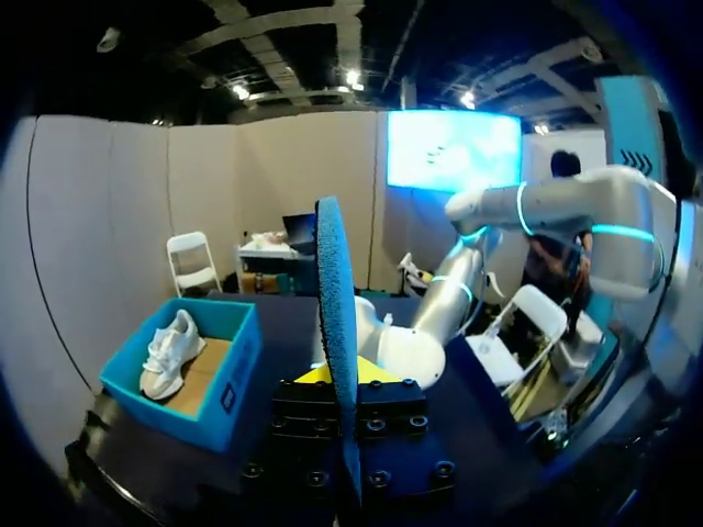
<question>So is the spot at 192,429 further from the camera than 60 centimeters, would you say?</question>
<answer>No</answer>
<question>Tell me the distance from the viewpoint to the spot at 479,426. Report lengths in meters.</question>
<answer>0.375</answer>
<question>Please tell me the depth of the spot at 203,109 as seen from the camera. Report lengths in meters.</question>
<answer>3.699</answer>
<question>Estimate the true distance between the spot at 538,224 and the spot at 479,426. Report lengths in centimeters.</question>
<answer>44.2</answer>
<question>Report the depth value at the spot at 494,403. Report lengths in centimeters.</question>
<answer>42.7</answer>
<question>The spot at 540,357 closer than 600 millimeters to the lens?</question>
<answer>No</answer>
